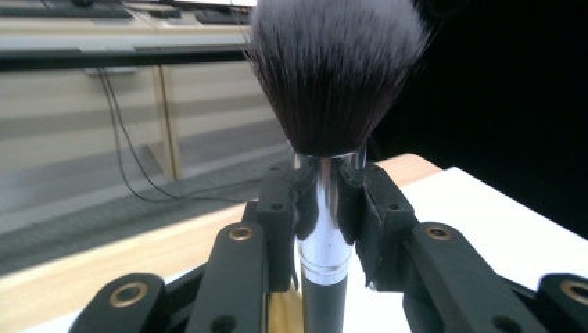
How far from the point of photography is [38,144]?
1088mm

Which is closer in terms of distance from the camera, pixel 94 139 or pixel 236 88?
pixel 94 139

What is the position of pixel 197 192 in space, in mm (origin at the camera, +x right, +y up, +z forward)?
(-479, -126, 1481)

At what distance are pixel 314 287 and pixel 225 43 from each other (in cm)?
105.5

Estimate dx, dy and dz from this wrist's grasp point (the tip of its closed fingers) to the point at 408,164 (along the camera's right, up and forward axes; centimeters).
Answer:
(23.4, 1.2, 53.1)

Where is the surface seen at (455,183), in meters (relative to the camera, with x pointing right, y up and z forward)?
(0.301, -0.032, 0.562)

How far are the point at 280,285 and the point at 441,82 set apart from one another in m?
1.293

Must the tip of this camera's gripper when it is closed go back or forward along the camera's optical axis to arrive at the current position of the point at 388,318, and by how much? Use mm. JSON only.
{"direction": "forward", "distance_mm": 209}

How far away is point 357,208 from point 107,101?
1318mm

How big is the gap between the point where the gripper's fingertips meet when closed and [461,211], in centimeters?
46.8

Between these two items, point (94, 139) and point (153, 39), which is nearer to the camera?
point (153, 39)

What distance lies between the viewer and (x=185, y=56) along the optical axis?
2.908ft

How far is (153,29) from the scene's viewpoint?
3.590 feet

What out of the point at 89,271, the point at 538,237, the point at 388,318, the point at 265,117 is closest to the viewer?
the point at 388,318

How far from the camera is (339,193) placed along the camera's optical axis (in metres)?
0.085

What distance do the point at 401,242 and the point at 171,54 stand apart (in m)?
0.941

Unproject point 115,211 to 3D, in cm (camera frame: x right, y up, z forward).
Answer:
(-78.7, -19.8, 131.4)

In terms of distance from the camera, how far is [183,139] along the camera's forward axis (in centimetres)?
173.3

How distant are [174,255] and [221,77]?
115.9 cm

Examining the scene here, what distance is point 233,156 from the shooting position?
5.844 ft

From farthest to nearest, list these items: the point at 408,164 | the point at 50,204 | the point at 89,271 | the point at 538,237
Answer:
the point at 50,204
the point at 408,164
the point at 538,237
the point at 89,271

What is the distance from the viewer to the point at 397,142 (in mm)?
1468

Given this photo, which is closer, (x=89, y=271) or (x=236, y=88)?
(x=89, y=271)

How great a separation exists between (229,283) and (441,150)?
1.344 meters

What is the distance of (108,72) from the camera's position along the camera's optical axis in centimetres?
110.9

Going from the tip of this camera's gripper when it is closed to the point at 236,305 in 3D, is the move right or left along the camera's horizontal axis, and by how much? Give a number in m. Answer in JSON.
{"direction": "left", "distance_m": 0.019}

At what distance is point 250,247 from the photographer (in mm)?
66
